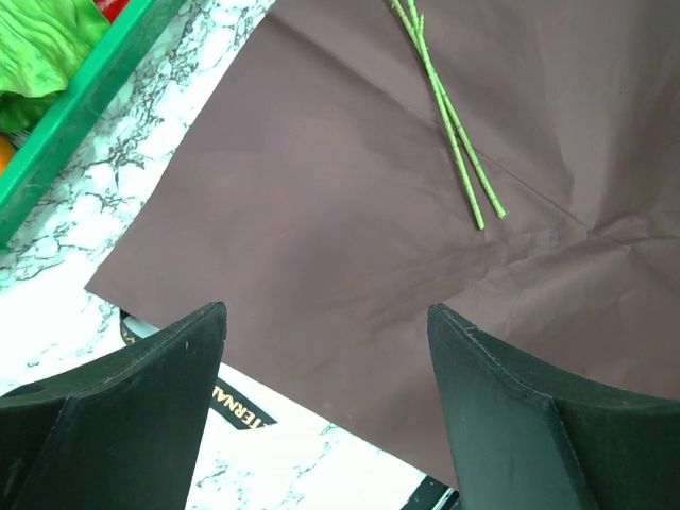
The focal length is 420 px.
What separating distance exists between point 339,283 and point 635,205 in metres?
0.30

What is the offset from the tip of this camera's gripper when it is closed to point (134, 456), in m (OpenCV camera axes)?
(-0.037, 0.022, -0.064)

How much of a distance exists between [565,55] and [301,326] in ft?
1.15

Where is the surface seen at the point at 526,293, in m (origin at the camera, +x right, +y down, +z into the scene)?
(0.171, 0.031, 0.387)

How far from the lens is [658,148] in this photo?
40.2 centimetres

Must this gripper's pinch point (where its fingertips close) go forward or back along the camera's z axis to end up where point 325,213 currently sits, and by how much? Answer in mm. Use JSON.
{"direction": "forward", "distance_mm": 211}

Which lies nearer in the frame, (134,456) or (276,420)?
(134,456)

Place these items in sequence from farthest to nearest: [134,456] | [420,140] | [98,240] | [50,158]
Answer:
1. [420,140]
2. [98,240]
3. [50,158]
4. [134,456]

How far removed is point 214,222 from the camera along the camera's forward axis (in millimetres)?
348

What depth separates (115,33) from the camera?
0.28 metres

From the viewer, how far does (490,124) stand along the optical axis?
38.0 cm

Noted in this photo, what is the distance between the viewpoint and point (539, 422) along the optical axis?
67 millimetres

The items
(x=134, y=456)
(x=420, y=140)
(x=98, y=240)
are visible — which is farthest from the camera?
(x=420, y=140)

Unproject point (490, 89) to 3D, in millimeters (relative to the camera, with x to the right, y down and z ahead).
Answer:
(135, -156, 378)

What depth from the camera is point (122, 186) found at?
0.34 m

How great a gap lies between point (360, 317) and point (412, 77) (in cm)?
21.7

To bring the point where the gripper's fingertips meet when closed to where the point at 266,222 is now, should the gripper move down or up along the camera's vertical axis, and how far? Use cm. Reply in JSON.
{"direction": "up", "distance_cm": 5.1}

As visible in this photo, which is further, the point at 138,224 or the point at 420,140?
the point at 420,140

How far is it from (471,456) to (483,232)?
0.30 meters

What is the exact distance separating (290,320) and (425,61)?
25.3cm

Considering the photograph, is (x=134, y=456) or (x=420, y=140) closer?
(x=134, y=456)

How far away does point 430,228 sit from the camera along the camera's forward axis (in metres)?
0.37

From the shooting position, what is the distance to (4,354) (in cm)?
32.9

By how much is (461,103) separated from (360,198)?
12.7cm

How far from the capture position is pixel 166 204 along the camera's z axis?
343mm

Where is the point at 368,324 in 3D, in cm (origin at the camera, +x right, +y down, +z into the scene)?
(2.2, 5.7, 36.7)

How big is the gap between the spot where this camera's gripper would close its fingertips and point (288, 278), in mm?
212
